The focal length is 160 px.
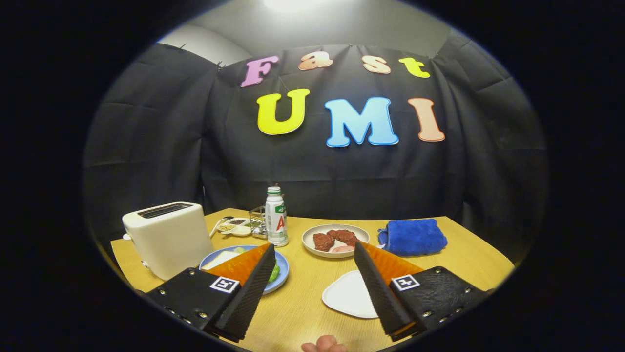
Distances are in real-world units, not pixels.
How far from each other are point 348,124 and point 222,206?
2.922 feet

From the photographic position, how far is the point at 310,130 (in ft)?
2.43

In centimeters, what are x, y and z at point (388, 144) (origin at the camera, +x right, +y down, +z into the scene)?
(33.1, -18.2, 66.1)

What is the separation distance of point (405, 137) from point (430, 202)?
15.69 inches

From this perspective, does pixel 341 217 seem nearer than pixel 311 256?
No

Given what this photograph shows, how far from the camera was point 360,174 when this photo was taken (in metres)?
0.70

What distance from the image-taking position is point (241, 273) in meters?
0.08

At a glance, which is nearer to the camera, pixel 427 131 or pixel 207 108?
pixel 427 131

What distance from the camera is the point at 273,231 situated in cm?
41.4

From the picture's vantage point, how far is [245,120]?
2.539ft

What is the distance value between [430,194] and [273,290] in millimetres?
800

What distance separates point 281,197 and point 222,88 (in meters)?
1.01

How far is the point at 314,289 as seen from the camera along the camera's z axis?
9.27 inches

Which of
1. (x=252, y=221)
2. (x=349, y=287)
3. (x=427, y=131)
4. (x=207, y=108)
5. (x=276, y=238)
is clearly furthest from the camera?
(x=207, y=108)

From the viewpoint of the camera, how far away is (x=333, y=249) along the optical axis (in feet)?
1.29

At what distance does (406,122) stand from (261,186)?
2.715ft

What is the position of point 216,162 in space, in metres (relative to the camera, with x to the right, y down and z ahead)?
(-0.612, -0.112, 0.806)

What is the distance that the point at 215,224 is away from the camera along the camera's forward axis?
53.8cm

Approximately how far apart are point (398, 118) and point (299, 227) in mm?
730

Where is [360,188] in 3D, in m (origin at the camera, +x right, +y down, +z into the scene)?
(0.199, 0.054, 0.701)

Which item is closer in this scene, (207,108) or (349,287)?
(349,287)

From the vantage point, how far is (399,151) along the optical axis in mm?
654

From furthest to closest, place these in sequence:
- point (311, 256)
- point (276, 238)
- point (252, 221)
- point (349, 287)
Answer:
point (252, 221), point (276, 238), point (311, 256), point (349, 287)
